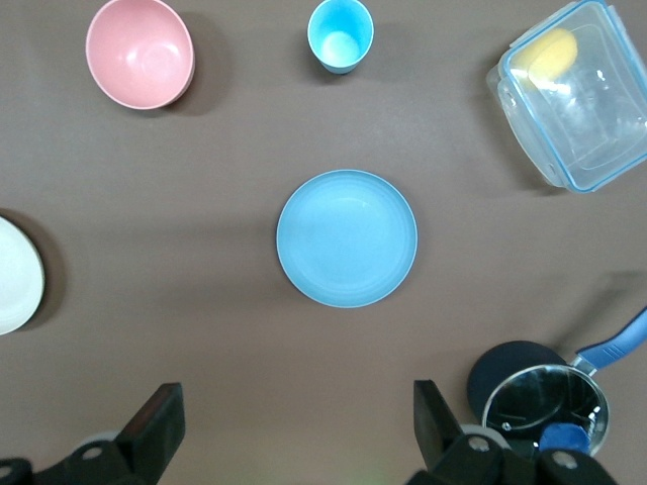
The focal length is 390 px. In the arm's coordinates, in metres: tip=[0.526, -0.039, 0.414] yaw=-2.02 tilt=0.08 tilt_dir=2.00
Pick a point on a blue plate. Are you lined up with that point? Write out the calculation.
Blue plate: pixel (347, 232)
Spot straight below the gripper: (330, 234)
Error right in the image ≈ 0.024 m
Error up in the image ≈ 0.001 m
Image right, in the arm's axes = (cos(yaw), sin(yaw)) = (cos(-2.02), sin(-2.02)) = (-0.434, -0.901)
Image up, in the arm's axes = (-sin(yaw), cos(yaw)) = (0.901, -0.434)
Move = error right * image right + error up * image up = 0.024 * (-0.434, -0.901) + 0.001 * (0.901, -0.434) = (-0.010, -0.022) m
Goal = tip + move = (0.526, -0.039) + (-0.010, -0.022) = (0.516, -0.061) m
Length of the move = sqrt((-0.010)^2 + (-0.022)^2) = 0.024 m
Lined up (within 0.02 m)? 0.024 >= 0.02, so no
